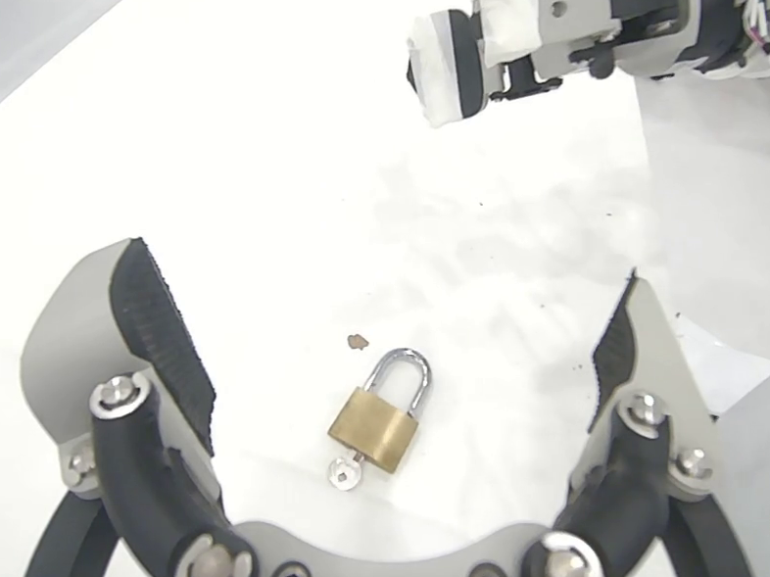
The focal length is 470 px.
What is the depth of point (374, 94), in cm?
47.2
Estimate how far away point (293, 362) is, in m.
0.300
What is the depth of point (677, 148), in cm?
167.2
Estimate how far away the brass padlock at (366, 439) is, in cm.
28.9
